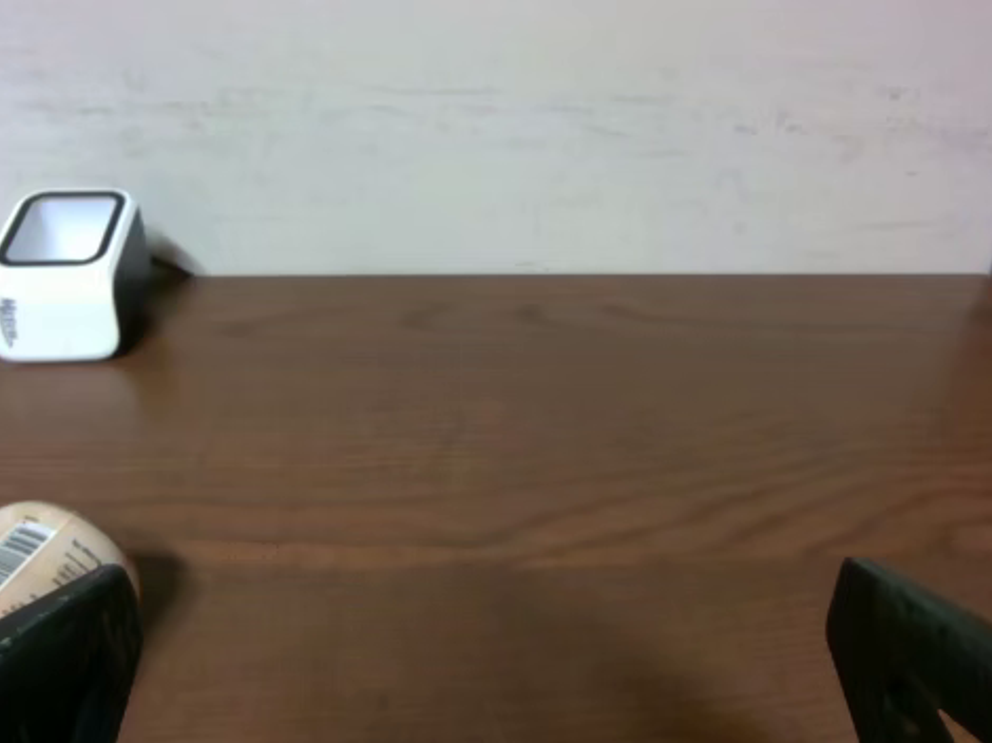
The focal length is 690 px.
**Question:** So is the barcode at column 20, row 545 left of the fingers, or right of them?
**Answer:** Left.

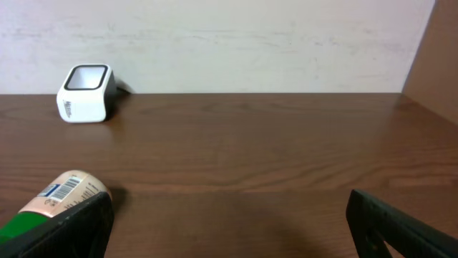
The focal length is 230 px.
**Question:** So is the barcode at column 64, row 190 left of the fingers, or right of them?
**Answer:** Left.

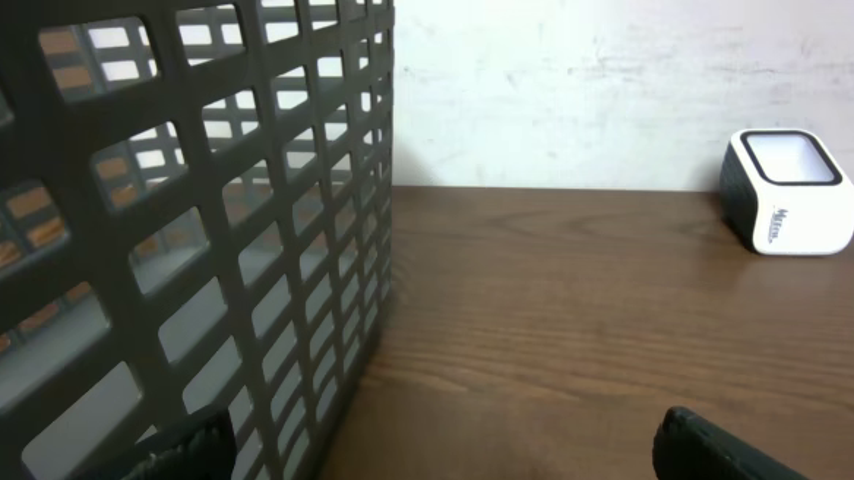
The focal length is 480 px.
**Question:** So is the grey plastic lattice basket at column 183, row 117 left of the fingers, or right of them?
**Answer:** Left.

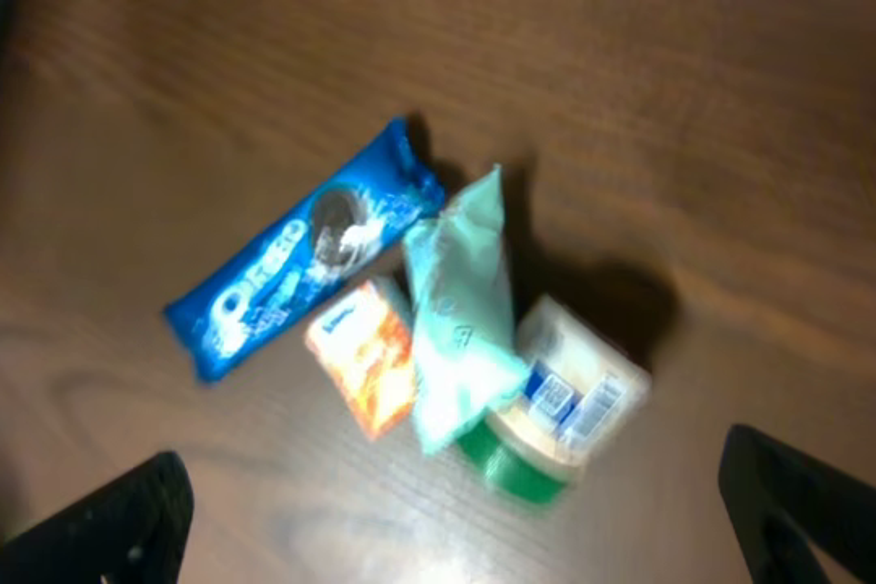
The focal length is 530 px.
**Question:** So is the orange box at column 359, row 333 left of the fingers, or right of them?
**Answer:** Left.

